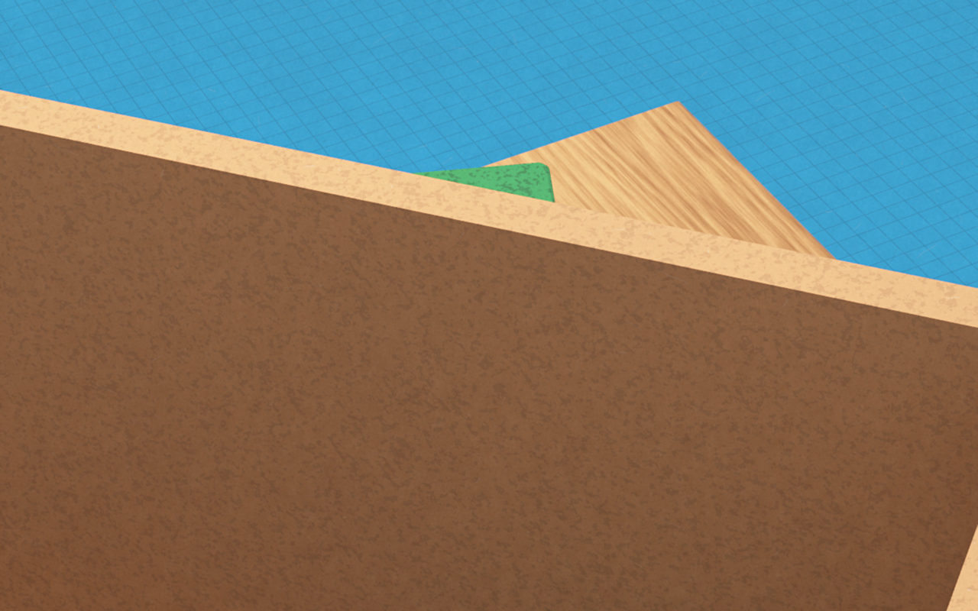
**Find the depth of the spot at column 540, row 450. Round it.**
about 51 centimeters

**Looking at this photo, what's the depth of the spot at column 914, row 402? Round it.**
about 46 centimeters

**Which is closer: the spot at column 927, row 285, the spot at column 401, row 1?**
the spot at column 927, row 285

